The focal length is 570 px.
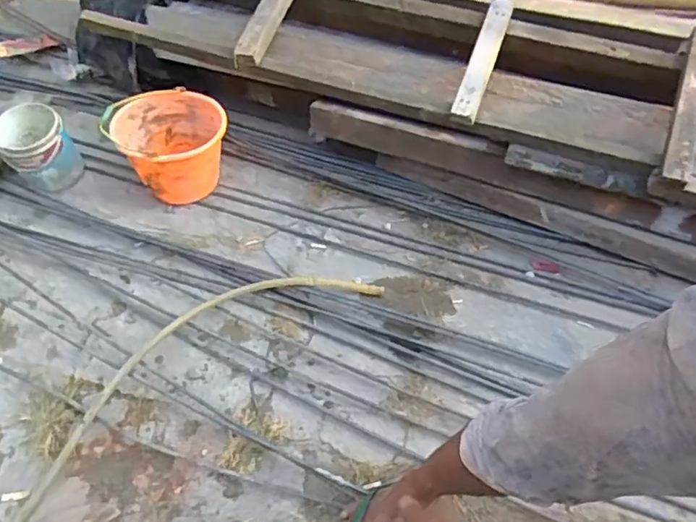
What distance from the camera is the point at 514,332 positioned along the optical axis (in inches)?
56.77

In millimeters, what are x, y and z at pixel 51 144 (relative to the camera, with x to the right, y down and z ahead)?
(-887, -348, 1709)

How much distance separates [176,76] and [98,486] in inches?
54.43

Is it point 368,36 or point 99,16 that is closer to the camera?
point 368,36

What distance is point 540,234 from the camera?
161.1 centimetres

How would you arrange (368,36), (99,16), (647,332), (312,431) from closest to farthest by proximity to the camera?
1. (647,332)
2. (312,431)
3. (368,36)
4. (99,16)

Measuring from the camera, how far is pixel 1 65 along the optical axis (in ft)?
7.634

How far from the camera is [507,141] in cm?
144.8

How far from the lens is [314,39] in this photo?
1664 millimetres

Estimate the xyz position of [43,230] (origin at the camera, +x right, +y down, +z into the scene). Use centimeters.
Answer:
(-92.0, -9.1, 172.4)

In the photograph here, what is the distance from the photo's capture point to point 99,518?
1.193 meters

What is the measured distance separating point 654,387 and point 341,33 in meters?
1.383

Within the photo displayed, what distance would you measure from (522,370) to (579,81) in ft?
2.509

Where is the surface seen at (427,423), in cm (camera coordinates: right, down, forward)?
(18.1, 36.8, 129.6)

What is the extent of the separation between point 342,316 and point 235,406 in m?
0.347

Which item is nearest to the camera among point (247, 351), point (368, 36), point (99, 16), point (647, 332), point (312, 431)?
point (647, 332)

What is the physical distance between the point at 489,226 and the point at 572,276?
0.869 feet

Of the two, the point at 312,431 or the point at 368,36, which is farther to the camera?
the point at 368,36

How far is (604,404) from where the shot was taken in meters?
0.638

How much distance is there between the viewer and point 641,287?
152.5cm

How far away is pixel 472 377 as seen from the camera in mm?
1360

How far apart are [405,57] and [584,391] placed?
1227 millimetres

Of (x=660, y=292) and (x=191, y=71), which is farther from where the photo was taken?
(x=191, y=71)
